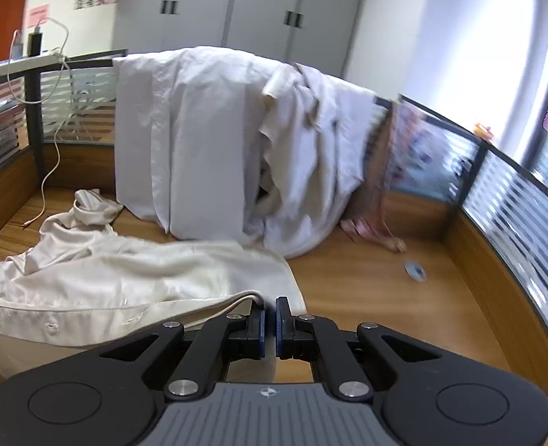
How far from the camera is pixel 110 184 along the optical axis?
2.279ft

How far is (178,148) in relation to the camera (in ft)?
1.803

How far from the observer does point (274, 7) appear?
1.529 metres

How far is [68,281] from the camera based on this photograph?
426mm

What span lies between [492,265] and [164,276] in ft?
2.544

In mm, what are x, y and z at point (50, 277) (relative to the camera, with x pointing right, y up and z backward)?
(-417, -96, -417)

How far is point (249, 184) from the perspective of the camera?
24.40 inches

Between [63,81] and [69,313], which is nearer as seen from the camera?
[69,313]

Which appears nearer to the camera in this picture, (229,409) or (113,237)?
(229,409)

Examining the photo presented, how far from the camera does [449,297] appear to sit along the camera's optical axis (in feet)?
2.005

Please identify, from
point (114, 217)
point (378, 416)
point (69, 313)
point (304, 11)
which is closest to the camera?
point (378, 416)

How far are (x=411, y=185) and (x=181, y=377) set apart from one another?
2.628 feet

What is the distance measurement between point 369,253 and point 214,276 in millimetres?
400

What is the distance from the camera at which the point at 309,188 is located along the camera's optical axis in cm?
65.8

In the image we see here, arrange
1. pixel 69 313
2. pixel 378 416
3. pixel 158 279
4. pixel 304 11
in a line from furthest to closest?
pixel 304 11
pixel 158 279
pixel 69 313
pixel 378 416

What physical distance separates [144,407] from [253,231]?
0.606 meters

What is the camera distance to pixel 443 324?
538mm

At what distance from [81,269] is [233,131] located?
39.0cm

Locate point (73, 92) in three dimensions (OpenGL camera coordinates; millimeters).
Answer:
(-510, 340, -554)

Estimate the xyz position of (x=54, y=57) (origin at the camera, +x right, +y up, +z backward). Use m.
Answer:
(-0.532, 0.412, -0.464)

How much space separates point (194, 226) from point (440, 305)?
593mm

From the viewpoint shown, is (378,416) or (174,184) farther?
(174,184)

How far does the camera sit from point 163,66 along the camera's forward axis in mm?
498
